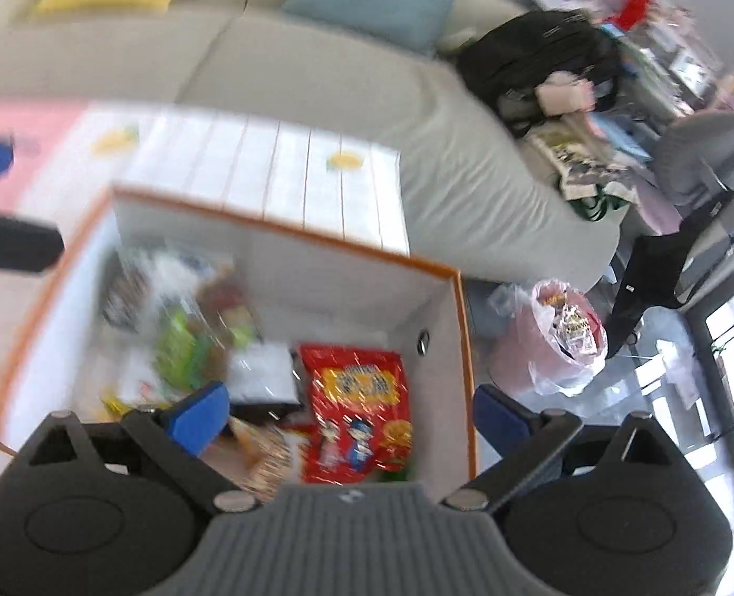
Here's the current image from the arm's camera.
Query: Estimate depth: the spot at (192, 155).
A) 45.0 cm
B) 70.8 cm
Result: A)
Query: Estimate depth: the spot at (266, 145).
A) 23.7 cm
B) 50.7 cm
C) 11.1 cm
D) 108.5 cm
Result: B)
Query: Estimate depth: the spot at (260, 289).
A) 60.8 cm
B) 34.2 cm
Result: B)
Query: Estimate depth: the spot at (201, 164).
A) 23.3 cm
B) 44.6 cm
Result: B)
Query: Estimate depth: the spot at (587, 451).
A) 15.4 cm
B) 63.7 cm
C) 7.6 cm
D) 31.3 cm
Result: C)
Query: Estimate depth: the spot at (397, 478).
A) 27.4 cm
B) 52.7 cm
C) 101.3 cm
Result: A)
